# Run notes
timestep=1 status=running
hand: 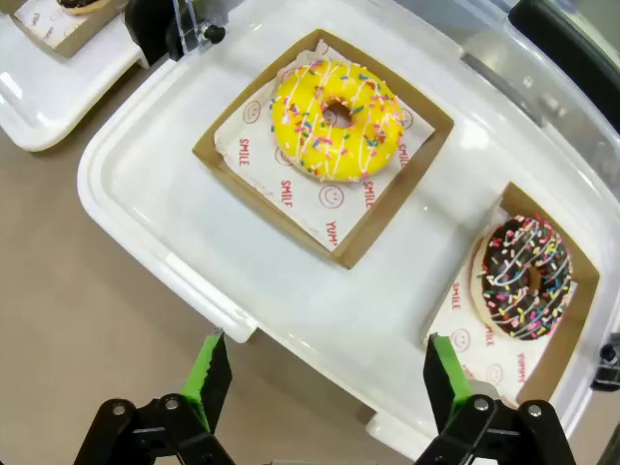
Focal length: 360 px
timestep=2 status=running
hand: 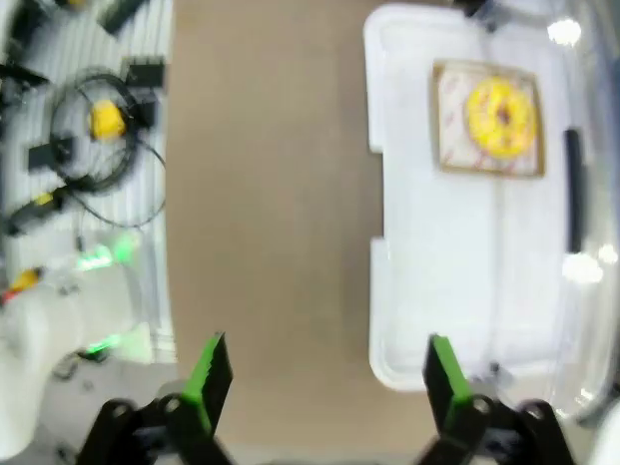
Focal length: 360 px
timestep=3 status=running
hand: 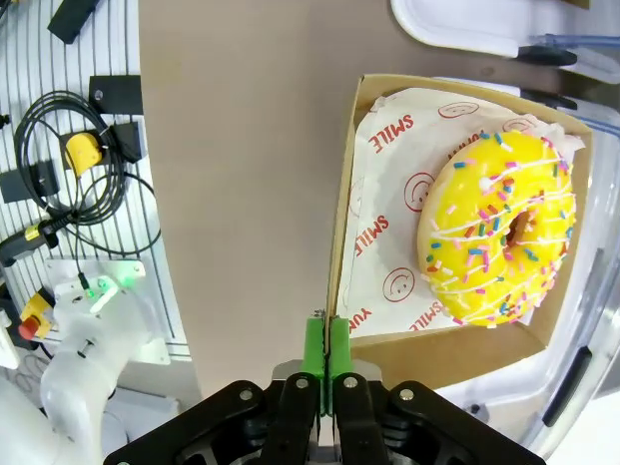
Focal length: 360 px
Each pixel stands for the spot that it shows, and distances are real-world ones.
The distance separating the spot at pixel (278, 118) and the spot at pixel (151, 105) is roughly 13.6cm.
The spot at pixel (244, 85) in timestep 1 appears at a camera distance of 27.0cm.
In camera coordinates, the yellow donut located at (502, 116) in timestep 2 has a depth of 37.0cm.
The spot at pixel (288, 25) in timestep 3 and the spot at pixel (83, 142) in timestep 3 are 36.2cm apart.
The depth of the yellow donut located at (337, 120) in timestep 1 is 26.0cm.
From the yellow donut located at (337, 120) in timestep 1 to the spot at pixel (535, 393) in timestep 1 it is 27.6cm.
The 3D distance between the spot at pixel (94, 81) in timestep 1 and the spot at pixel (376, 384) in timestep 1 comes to 32.6cm.
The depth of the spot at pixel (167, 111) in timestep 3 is 34.4cm.
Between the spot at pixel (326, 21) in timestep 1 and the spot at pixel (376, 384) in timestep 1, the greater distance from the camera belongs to the spot at pixel (326, 21) in timestep 1.
